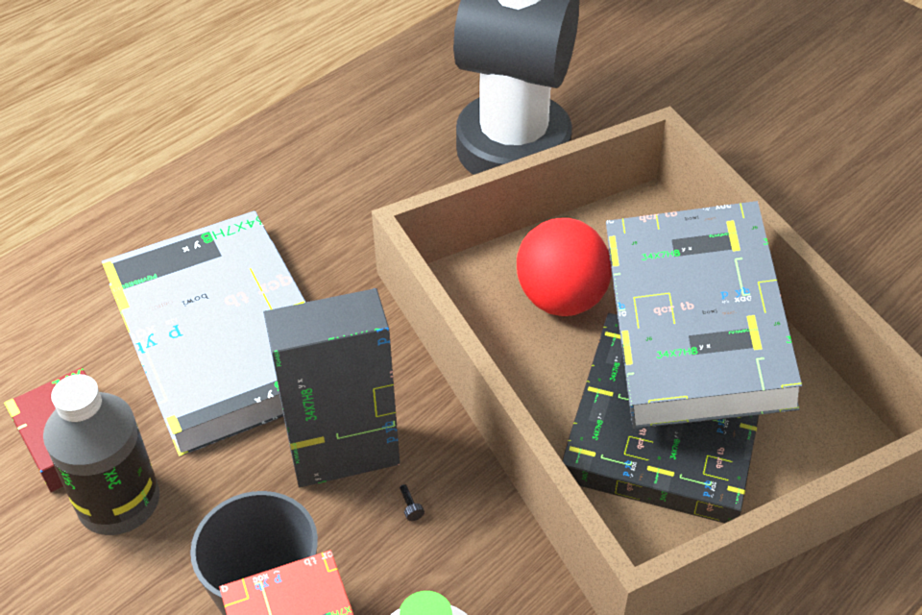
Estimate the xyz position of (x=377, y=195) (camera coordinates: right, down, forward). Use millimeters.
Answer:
(-78, -106, 1123)

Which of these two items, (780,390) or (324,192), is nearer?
(780,390)

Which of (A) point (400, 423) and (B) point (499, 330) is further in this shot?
(B) point (499, 330)

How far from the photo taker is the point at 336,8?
2608 mm

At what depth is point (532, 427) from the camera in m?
0.85

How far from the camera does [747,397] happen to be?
85.8cm

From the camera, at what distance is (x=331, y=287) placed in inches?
41.12

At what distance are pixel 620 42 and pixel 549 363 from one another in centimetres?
45.8

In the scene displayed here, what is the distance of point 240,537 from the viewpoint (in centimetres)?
81.2

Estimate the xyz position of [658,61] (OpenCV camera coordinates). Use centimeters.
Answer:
(20.9, -26.1, 126.0)

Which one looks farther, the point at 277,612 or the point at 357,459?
the point at 357,459

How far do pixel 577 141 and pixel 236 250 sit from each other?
0.32 meters

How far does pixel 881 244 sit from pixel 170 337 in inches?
24.84

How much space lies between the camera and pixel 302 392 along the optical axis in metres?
0.82

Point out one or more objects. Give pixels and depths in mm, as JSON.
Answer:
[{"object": "box", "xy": [335, 385], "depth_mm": 828}, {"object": "bottle", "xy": [100, 457], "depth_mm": 813}]

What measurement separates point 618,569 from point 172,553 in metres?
0.33

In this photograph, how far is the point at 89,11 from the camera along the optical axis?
102.66 inches

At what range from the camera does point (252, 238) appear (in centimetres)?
104.4
